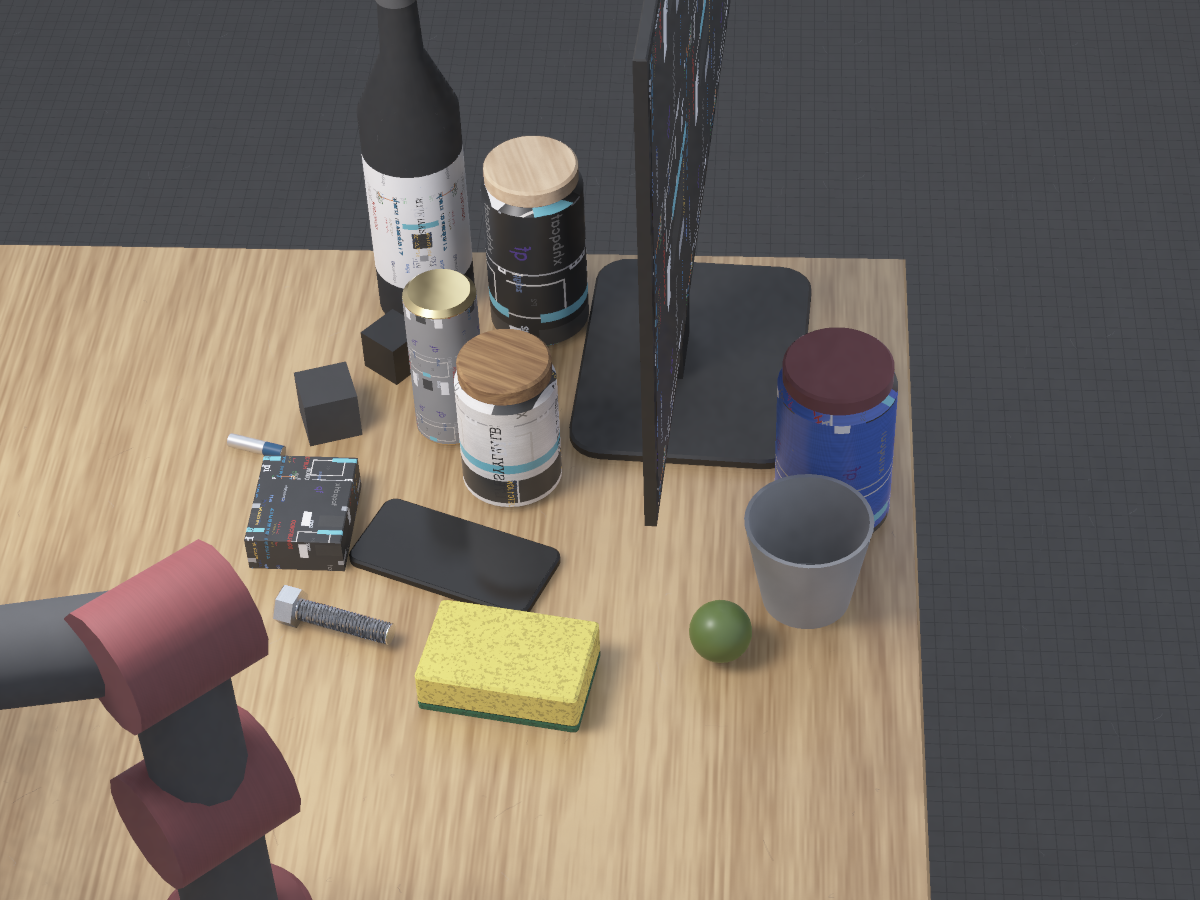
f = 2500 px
Q: How far back from the lens is the block at (387, 347)? Use a full sentence.
A: In this image, the depth of the block at (387, 347) is roughly 189 cm.
Q: distance from camera to the jar at (508, 418)? Use a full sentence.
A: The camera is separated from the jar at (508, 418) by 174 cm.
Q: i need the depth for the cup at (808, 536)
Use a full sentence.
A: Seen from the camera, the cup at (808, 536) lies at a depth of 175 cm.
Q: The box at (303, 513) is it farther from camera than the spot at pixel (1015, 791)? True or false?
A: False
Q: Camera-to-spot at pixel (585, 421) range? Use a full sentence.
A: The spot at pixel (585, 421) lies at roughly 186 cm from the camera.
Q: Depth of the spot at pixel (350, 404) from the viewer? Use a full sentence.
A: The estimated depth of the spot at pixel (350, 404) from the camera is 185 cm.
Q: Along the viewing direction, how far away is the spot at pixel (1103, 388)? Use a full sentence.
A: The distance from the camera to the spot at pixel (1103, 388) comes out to 287 cm.
